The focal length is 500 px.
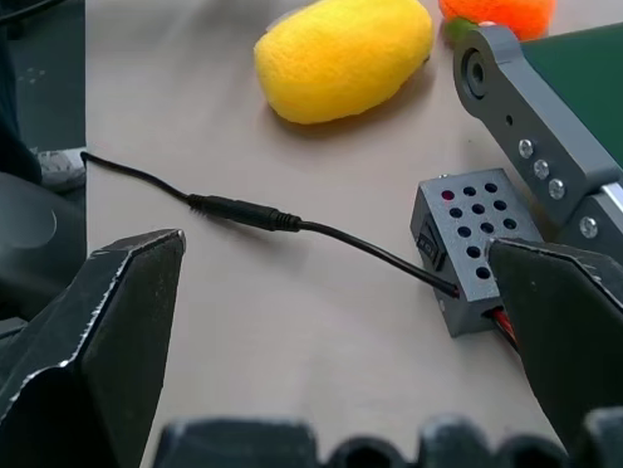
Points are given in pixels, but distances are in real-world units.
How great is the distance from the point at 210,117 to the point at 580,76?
0.185m

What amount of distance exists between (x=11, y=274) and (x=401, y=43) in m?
0.273

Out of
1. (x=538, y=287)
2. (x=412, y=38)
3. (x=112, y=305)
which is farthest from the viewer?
(x=412, y=38)

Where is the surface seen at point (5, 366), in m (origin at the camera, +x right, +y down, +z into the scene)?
(-0.035, 0.015, 0.056)

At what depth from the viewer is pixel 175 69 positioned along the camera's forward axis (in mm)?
305

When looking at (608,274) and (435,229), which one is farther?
(435,229)

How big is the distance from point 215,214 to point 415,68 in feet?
0.440

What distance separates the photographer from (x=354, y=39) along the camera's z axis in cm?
24.4

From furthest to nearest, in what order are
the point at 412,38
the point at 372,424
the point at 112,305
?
the point at 412,38
the point at 372,424
the point at 112,305

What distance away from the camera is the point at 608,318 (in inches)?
2.68

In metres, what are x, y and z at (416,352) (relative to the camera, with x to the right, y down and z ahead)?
(0.041, 0.047, 0.197)

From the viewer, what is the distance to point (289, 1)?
34.3cm

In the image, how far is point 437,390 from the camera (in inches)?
7.41

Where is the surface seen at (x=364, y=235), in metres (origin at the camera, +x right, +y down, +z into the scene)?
(0.025, 0.001, 0.231)

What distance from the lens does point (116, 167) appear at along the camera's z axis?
259 mm

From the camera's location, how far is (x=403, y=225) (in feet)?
0.767

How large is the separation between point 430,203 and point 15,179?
28.9 centimetres

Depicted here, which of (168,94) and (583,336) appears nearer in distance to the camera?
(583,336)

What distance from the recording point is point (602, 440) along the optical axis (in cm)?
5.1

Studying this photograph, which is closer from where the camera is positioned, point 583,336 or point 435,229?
point 583,336

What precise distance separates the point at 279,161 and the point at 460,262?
11.2cm

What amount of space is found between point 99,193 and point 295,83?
0.376 ft

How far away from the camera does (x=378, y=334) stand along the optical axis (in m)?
0.202
